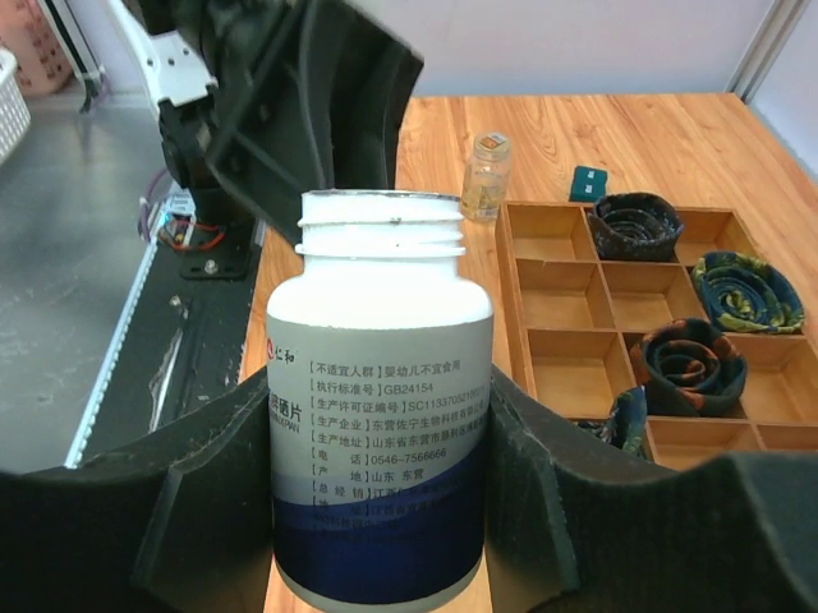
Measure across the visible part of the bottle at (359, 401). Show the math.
Real size ≈ 4.5 cm
Edge pixels: (270, 399), (487, 404)
Size in the image = √((487 - 270)² + (404 - 399)²) = 217 px
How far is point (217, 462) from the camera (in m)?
0.082
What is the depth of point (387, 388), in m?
0.090
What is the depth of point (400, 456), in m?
0.092
